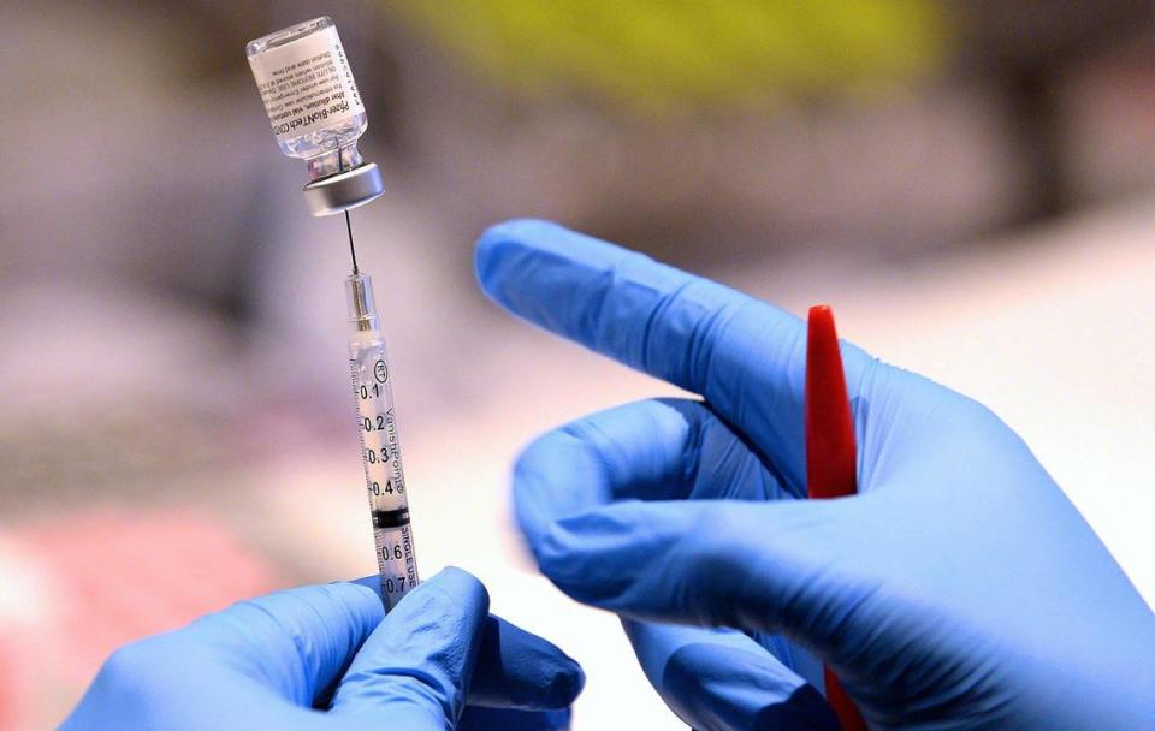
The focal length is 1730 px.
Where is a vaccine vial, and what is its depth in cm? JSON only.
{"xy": [315, 112], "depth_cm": 29.9}
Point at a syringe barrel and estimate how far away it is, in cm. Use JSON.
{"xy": [379, 443], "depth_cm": 31.6}
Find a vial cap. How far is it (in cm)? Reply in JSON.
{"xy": [344, 190], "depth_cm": 30.1}
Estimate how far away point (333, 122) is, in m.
0.300
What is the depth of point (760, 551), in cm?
26.4
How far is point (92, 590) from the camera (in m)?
0.439
